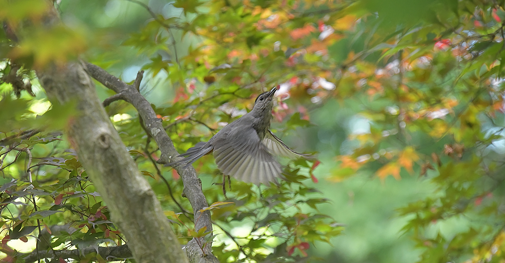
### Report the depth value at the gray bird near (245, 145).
82.5 centimetres.

